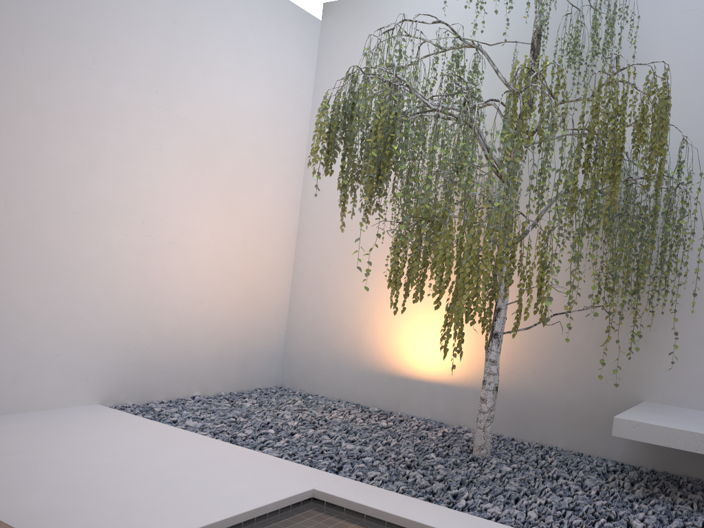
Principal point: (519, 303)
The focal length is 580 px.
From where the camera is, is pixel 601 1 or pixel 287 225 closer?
pixel 601 1

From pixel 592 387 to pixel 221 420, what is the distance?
2.44 m

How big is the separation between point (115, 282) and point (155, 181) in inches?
28.9

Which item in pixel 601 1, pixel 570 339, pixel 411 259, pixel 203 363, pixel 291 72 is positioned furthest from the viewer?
pixel 291 72

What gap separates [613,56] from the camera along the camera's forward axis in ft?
12.7

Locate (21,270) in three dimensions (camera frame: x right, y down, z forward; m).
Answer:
(-2.84, -0.19, 3.32)

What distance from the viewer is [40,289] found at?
135 inches

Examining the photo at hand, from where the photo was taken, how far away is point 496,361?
355cm

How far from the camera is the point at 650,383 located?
145 inches

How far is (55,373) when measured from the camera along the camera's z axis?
3535 mm

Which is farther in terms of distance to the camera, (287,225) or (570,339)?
(287,225)

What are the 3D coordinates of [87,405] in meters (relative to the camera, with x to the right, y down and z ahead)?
(-2.74, 0.66, 3.72)

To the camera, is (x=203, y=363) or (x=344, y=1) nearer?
(x=203, y=363)

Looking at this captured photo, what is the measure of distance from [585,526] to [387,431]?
181 centimetres

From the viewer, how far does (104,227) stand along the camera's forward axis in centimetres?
369

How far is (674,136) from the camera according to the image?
12.1 ft

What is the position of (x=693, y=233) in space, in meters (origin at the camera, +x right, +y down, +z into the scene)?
(1.01, -0.40, 3.30)

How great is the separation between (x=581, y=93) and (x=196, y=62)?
2739 mm

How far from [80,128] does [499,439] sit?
3.30m

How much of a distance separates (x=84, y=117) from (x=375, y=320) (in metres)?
2.29

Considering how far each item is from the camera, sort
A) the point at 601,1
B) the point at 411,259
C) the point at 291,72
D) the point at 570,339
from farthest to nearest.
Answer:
the point at 291,72, the point at 570,339, the point at 601,1, the point at 411,259

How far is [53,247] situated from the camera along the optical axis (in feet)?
11.3

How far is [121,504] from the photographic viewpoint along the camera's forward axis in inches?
89.9
